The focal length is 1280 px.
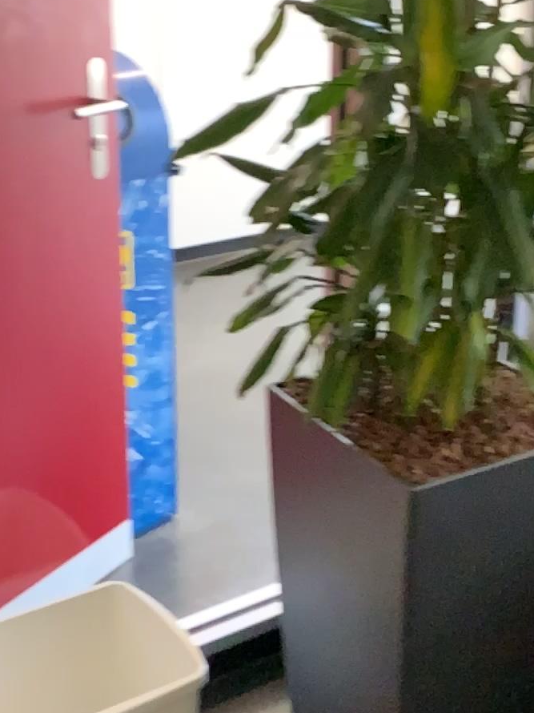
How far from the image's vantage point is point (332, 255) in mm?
1605

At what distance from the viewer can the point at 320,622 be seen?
198cm

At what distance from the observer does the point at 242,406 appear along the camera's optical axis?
352 cm

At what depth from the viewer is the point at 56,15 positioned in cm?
239

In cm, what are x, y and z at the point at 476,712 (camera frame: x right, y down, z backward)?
(32, 55, -199)

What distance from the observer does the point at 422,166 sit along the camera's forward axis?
1.53 metres

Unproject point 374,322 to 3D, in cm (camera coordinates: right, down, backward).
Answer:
(14, -4, -161)

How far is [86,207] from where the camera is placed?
103 inches

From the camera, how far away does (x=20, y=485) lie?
261cm

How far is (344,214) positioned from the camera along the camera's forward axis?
1.57 m

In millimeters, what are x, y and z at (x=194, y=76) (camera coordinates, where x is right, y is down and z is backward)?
(-256, -993, -4543)

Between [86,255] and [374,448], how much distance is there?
3.46 ft

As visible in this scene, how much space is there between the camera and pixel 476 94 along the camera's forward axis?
1573 millimetres
